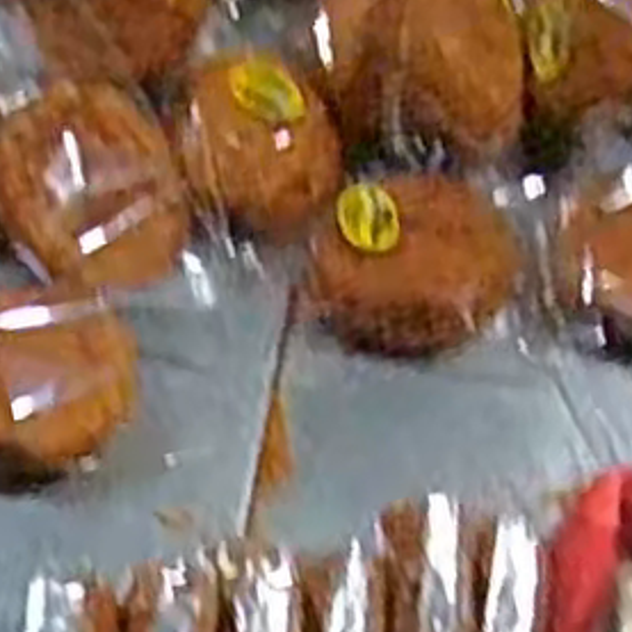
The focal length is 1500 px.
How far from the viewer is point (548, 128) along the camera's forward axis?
81.9cm

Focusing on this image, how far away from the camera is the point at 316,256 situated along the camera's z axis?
802 millimetres

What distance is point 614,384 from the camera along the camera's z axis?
2.531 feet

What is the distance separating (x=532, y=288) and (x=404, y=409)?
3.69 inches

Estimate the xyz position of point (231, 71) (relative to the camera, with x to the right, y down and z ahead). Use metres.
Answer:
(-0.046, -0.130, 0.828)

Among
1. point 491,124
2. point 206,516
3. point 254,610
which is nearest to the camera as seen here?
point 254,610

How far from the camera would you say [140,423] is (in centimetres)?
75.7

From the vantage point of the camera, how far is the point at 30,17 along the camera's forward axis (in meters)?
0.796

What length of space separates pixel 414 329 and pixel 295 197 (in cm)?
9.6

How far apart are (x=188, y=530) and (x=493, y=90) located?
11.48 inches

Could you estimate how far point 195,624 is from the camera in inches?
23.35

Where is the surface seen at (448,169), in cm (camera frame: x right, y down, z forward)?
(7.0, -7.7, 81.8)

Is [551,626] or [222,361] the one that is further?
[222,361]

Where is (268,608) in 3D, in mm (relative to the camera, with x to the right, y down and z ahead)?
(-19, 119, 603)

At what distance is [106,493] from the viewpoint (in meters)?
0.740

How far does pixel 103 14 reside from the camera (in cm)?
81.4

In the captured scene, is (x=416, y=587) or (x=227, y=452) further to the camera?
(x=227, y=452)

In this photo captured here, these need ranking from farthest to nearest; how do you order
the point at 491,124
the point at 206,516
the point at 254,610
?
the point at 491,124, the point at 206,516, the point at 254,610

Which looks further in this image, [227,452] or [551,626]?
[227,452]

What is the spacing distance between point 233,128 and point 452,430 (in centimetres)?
20.1

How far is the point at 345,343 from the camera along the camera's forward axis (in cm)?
78.5

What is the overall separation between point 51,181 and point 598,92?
29.1 cm

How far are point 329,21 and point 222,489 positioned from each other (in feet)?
0.889
